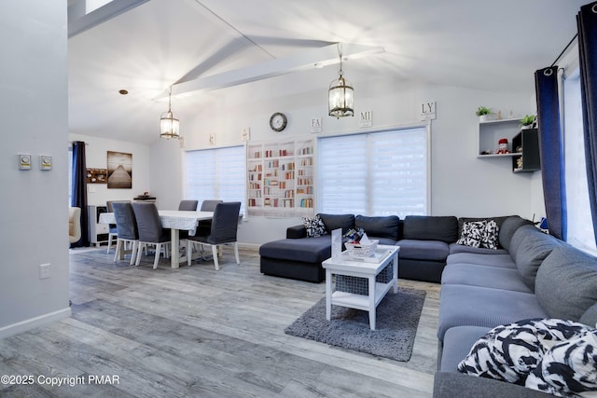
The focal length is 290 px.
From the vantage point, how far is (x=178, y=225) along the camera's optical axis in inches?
166

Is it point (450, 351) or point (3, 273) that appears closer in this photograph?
point (450, 351)

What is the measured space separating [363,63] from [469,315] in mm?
3645

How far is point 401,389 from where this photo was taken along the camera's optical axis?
1.64 meters

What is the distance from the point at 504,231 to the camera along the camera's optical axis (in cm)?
334

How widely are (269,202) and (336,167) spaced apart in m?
1.48

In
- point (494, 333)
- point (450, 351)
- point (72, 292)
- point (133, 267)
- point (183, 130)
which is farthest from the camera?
point (183, 130)

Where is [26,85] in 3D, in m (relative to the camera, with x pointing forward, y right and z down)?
(2.39, -2.21, -0.93)

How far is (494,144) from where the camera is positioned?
399cm

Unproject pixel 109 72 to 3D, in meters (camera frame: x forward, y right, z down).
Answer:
(4.46, -2.86, -1.92)

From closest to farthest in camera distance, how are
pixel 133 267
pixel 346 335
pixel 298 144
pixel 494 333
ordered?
pixel 494 333 < pixel 346 335 < pixel 133 267 < pixel 298 144

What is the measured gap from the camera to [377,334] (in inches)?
89.5

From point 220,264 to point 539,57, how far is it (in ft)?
14.9

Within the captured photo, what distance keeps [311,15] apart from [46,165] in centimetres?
281

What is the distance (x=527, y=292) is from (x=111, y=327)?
3.16m

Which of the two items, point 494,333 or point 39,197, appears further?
point 39,197

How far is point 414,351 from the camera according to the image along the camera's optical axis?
2.03 metres

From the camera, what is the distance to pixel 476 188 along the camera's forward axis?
4125 millimetres

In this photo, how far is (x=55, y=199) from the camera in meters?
2.58

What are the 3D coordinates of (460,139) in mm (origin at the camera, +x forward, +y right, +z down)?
(4184, 2303, -850)

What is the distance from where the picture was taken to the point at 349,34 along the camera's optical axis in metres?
3.20

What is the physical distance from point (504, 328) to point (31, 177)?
130 inches

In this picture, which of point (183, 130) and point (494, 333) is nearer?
point (494, 333)
